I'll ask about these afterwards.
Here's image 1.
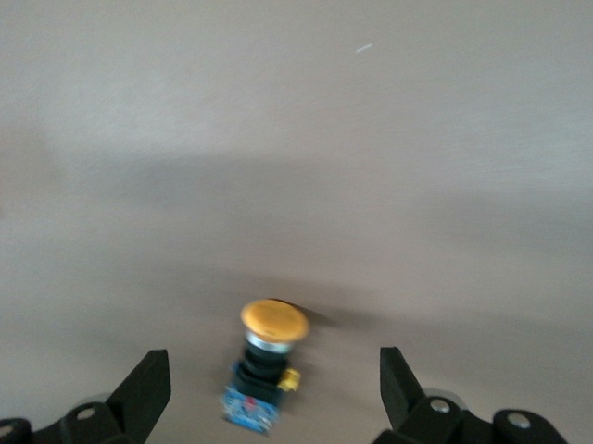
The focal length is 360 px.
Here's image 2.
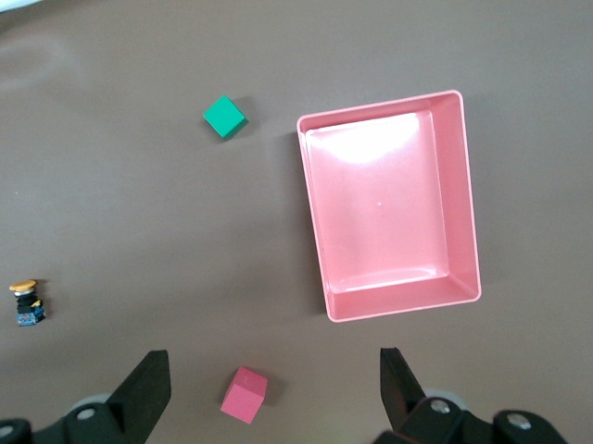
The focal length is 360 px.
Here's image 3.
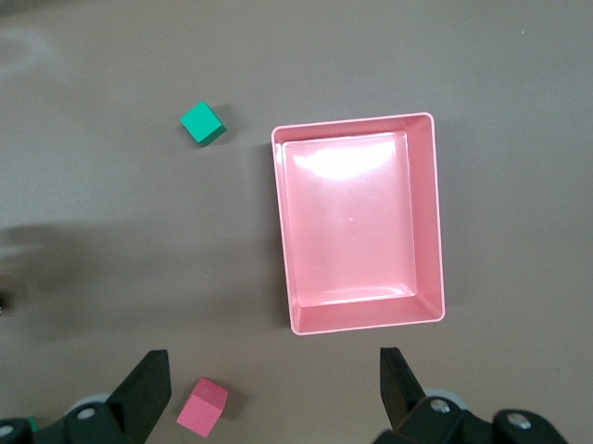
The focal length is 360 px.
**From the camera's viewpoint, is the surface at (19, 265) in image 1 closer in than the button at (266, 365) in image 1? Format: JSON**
{"estimate": false}

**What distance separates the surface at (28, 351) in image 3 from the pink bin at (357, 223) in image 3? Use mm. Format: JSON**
{"estimate_mm": 658}

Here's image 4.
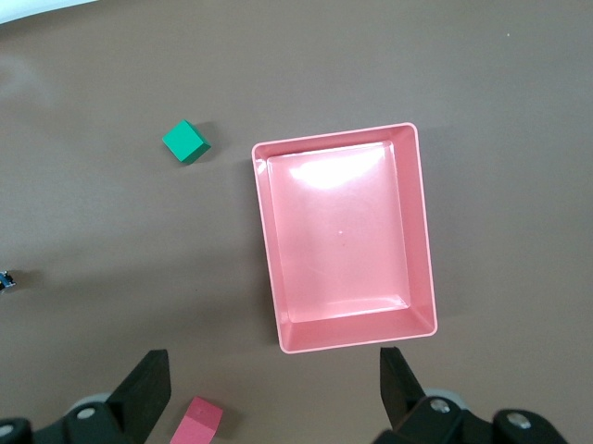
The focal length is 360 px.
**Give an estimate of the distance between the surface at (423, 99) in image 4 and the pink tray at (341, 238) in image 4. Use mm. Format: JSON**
{"estimate_mm": 275}

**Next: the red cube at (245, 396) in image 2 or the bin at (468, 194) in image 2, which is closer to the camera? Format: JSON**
{"estimate": "bin"}

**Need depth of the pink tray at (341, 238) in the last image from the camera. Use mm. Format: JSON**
{"estimate_mm": 627}

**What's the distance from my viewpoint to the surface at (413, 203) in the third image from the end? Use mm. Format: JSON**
{"estimate_mm": 629}

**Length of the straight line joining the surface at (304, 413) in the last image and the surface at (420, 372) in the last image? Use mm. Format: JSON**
{"estimate_mm": 228}

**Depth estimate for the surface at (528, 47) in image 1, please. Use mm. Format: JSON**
{"estimate_mm": 187}

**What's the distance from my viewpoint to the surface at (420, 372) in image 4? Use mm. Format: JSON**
{"estimate_mm": 651}

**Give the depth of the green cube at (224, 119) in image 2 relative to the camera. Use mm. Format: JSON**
{"estimate_mm": 572}

